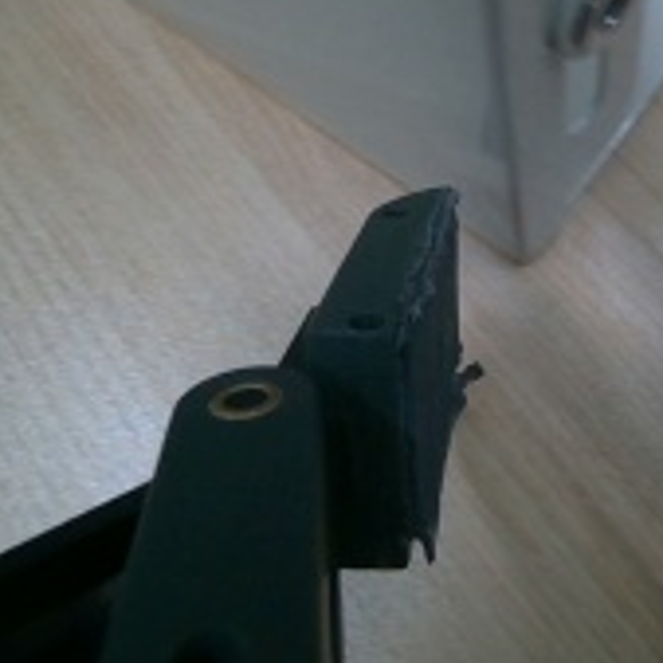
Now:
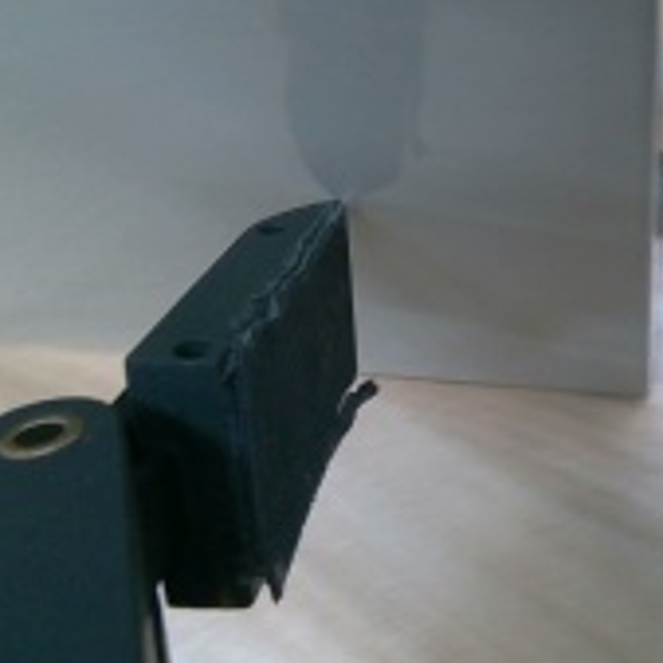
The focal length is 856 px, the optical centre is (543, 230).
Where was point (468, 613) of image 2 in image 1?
out of view
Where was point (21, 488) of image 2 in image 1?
on the gripper
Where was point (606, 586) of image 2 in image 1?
out of view
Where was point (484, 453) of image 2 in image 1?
out of view
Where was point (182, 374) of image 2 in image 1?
on the gripper
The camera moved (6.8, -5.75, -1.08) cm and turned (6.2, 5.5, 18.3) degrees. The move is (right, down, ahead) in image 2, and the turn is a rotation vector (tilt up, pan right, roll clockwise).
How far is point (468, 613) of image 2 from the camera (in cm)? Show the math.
In image 1: out of view, so can't triangulate
Depth by eye ≈ 13.3 cm
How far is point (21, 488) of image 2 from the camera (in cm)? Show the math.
In image 1: it moves with the camera, so can't triangulate
Depth by eye ≈ 6.0 cm
